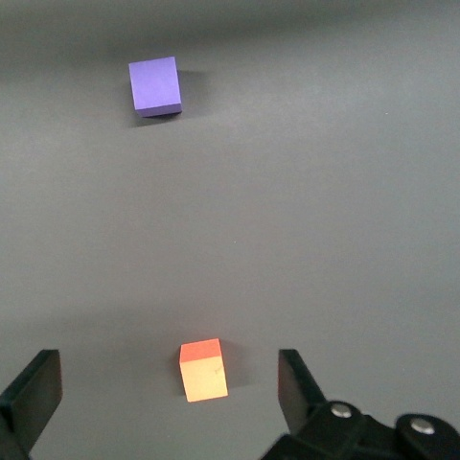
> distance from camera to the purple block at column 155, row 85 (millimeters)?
Approximately 487 millimeters
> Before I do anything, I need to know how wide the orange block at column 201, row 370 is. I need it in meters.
Approximately 0.063 meters
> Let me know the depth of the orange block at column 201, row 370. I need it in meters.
Approximately 0.540 meters
